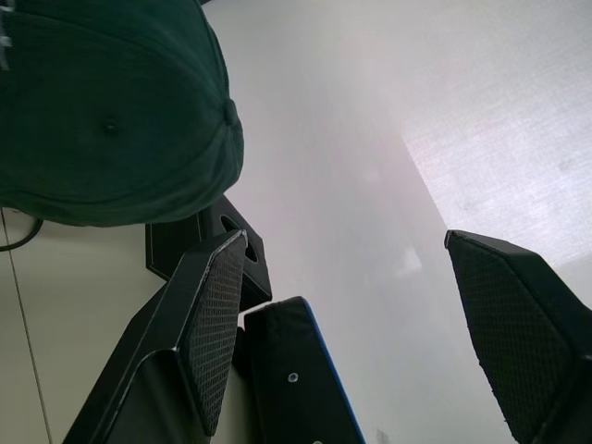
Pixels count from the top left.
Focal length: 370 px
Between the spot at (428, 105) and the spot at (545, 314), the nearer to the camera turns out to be the spot at (545, 314).
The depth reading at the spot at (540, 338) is 65 mm.
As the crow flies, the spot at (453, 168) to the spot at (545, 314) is 683 mm.
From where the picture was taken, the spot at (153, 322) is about 65 mm away.
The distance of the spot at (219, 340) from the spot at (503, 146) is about 738 mm.
